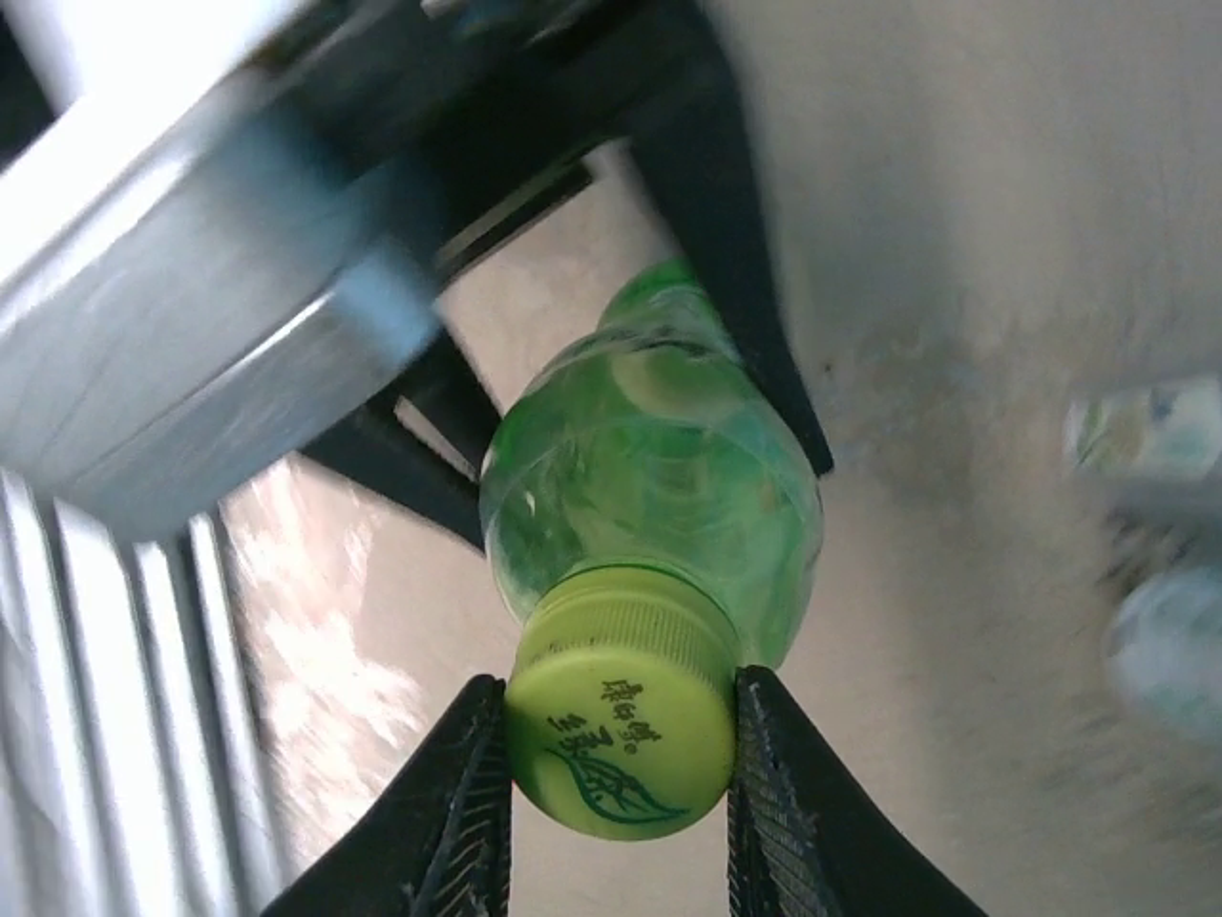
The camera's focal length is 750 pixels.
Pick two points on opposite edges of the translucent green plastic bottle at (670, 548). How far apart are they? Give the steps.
Real span ≈ 5.8 cm
Edge pixels: (493, 570), (821, 530)
Span in the image = √((821 − 493)² + (570 − 530)²) = 330 px
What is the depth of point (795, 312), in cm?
32.6
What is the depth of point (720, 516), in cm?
11.3
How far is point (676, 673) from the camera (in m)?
0.084
